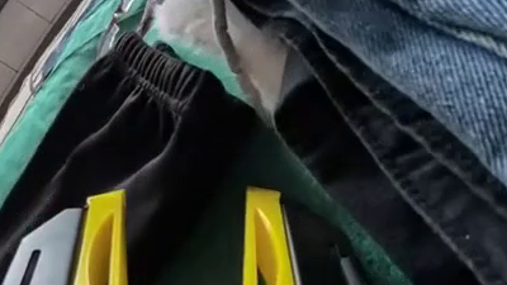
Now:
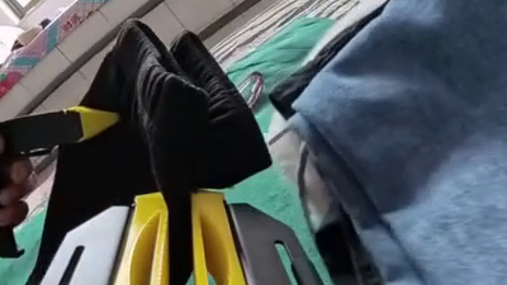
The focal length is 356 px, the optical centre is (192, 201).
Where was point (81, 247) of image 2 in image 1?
moved
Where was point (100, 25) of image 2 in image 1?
out of view
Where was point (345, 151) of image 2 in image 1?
out of view
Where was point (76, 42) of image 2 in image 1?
out of view
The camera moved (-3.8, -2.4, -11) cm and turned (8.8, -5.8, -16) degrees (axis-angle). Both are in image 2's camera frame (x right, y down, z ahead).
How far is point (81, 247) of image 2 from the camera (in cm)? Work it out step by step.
In image 1: it moved, so can't triangulate
Depth: about 9.5 cm
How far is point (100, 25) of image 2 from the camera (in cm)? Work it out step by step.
In image 1: out of view, so can't triangulate
Depth: about 130.5 cm
